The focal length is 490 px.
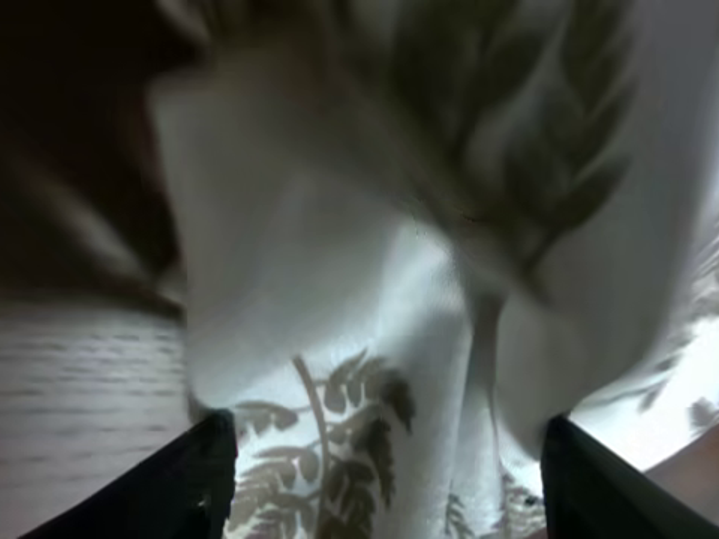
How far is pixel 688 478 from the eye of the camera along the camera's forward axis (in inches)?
13.14

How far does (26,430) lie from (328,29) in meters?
0.10

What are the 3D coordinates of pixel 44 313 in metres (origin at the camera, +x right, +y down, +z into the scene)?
(-0.058, 0.008, 0.093)

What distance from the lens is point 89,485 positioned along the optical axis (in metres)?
0.12

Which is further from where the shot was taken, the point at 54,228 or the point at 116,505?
the point at 54,228

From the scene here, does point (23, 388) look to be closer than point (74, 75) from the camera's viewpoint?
No

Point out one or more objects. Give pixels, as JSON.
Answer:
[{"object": "dress", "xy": [348, 300]}]

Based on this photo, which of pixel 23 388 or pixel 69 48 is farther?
pixel 23 388

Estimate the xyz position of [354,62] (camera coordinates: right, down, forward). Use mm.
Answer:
(-1, -39, 92)

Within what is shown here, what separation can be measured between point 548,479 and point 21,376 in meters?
0.10

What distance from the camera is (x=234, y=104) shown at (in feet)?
0.28

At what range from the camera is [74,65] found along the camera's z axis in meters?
0.08

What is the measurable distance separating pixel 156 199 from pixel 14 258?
0.03m

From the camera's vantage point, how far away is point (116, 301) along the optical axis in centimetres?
9.7

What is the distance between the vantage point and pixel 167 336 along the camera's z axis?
0.345 feet

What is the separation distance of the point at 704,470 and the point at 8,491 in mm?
418

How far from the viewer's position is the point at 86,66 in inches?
3.02

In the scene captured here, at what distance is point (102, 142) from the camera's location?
0.08 metres
